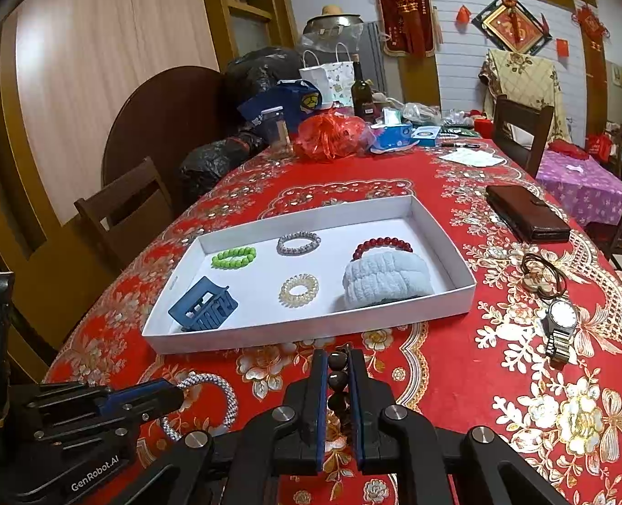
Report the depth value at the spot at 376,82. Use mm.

1725 millimeters, roughly.

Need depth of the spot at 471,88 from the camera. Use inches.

Depth: 81.6 inches.

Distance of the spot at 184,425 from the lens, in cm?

Maybe 19.2 centimeters.

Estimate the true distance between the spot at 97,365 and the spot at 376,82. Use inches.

Estimated: 84.0 inches.

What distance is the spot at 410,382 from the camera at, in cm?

It's about 18.8 centimeters away.

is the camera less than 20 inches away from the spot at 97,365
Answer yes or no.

Yes

